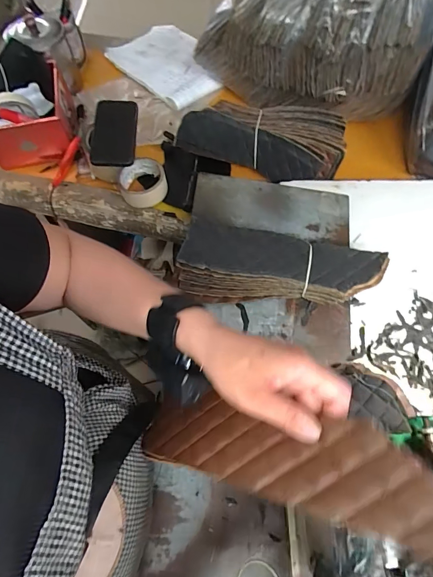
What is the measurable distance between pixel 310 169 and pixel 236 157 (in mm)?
141

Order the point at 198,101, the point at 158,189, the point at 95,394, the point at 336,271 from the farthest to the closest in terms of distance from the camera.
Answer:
the point at 198,101 > the point at 158,189 > the point at 336,271 > the point at 95,394

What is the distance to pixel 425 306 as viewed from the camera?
1.646ft

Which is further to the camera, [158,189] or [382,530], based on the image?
[158,189]

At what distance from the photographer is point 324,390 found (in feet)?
0.85

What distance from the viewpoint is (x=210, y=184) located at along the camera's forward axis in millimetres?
590

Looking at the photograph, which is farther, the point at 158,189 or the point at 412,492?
the point at 158,189

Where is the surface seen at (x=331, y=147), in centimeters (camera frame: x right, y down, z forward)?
(19.6, -24.0, 59.8)

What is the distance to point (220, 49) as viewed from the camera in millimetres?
667

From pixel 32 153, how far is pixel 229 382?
64.5 cm

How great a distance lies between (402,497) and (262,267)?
11.74 inches

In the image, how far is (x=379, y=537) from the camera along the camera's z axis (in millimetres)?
282

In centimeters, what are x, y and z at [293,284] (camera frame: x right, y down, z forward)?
(10.4, -0.5, 46.7)

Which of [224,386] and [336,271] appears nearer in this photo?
[224,386]

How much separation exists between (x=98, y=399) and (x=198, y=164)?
49.8 centimetres

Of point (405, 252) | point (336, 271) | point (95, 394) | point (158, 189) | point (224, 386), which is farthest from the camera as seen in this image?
point (158, 189)

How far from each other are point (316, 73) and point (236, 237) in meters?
0.36

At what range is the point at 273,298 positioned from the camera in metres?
0.50

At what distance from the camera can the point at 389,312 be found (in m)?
0.50

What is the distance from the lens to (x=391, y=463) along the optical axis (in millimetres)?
225

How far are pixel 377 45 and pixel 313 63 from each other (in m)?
0.10

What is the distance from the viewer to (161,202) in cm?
64.9

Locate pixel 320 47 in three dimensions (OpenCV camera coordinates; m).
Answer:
(0.169, -0.393, 0.573)
